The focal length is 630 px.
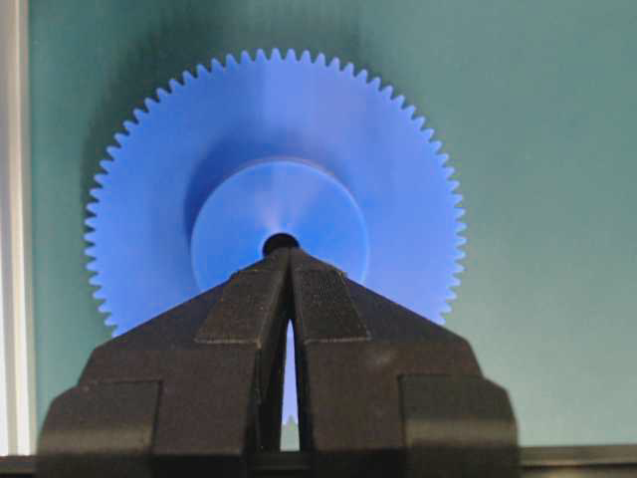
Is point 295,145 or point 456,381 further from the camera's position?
point 295,145

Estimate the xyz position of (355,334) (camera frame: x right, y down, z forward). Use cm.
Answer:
(0.8, 1.6, 10.2)

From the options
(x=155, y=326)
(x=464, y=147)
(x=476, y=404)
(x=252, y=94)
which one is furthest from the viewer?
(x=464, y=147)

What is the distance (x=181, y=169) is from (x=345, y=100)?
56mm

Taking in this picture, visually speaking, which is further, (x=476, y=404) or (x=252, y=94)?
(x=252, y=94)

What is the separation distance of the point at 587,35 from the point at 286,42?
0.340 feet

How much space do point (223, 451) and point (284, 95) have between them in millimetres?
139

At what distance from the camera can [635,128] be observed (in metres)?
0.22

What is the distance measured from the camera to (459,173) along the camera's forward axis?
0.722 feet

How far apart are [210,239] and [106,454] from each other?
12.5cm

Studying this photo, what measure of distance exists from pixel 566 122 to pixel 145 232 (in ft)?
0.49

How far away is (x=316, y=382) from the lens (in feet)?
0.30

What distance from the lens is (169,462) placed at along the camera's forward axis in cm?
7.9

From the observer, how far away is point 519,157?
0.725ft

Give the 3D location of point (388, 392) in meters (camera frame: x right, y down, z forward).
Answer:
(0.011, 0.022, 0.089)

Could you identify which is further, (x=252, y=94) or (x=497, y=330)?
(x=497, y=330)

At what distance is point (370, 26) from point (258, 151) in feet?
0.19

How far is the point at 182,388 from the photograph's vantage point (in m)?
0.09

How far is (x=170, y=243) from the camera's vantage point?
203 millimetres

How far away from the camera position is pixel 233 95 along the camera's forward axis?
0.20 meters

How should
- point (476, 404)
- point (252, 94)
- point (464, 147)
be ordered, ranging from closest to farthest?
1. point (476, 404)
2. point (252, 94)
3. point (464, 147)

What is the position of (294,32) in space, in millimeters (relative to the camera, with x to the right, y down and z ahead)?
(-4, -66, 208)

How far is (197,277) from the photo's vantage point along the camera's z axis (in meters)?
0.20
